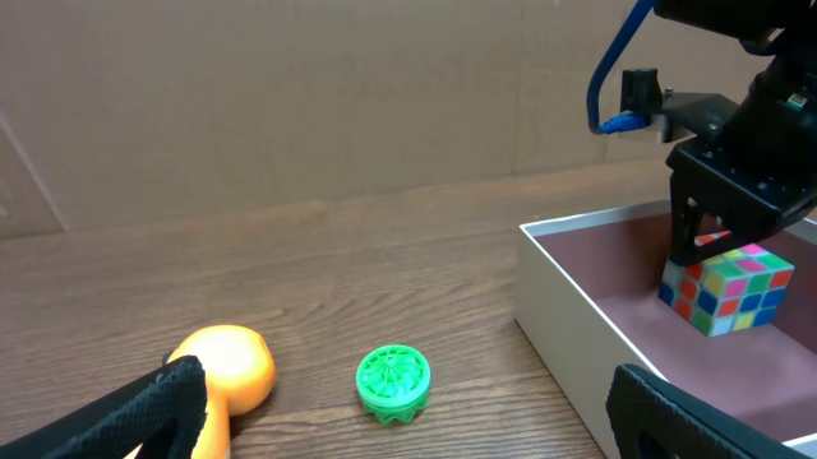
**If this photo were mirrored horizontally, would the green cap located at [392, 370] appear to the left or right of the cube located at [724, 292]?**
right

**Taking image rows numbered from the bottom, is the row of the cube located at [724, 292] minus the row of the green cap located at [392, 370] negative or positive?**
positive

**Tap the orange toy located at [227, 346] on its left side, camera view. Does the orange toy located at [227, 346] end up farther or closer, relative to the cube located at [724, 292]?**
closer

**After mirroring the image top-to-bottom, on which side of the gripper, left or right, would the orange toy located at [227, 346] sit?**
left

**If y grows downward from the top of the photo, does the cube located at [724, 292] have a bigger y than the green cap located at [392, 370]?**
no

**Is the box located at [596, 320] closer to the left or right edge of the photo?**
right

